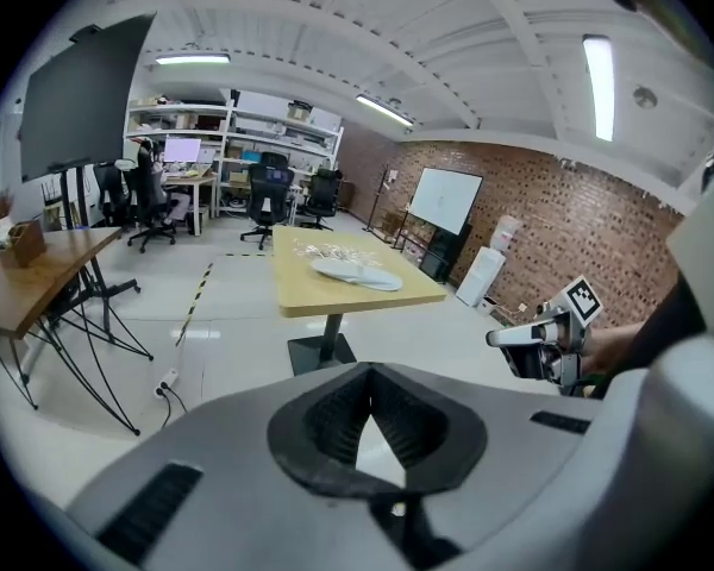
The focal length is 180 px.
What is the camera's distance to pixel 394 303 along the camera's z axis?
1.726 ft

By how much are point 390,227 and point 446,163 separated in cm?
174.2

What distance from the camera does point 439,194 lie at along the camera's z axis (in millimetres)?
2425

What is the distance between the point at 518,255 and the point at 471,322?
1.150 meters

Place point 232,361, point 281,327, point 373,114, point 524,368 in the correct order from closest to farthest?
1. point 524,368
2. point 232,361
3. point 281,327
4. point 373,114

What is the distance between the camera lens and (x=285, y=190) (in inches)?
73.02

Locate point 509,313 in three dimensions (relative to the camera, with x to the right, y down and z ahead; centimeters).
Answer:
(210.9, 41.5, 200.3)

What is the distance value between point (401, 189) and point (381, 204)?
74.4cm

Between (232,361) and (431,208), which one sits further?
(431,208)

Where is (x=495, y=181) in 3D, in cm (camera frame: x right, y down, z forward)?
(205.6, -154.8, 199.7)

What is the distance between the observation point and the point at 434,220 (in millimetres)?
2550

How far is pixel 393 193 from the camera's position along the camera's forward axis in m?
3.943

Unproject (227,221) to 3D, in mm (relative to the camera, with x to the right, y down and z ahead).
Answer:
(-2146, -1024, 2537)

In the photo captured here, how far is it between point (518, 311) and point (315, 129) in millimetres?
4274

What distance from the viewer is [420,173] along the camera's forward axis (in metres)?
3.216

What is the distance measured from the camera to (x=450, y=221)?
2.326 metres

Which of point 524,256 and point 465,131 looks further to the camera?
point 465,131

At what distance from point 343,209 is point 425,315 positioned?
16.394 ft

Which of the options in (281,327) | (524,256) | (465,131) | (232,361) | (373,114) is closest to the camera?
(232,361)

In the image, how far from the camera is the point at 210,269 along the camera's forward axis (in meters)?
1.493

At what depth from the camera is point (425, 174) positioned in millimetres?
2615

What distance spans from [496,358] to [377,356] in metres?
1.336

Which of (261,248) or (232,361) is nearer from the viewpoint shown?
(232,361)
